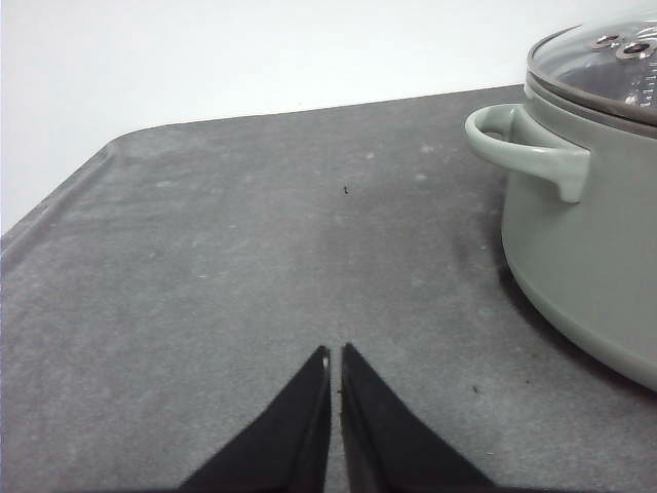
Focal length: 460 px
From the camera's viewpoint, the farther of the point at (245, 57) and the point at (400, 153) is the point at (245, 57).
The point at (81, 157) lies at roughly 29.6 inches from the camera.
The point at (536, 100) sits 9.1 inches from the camera.
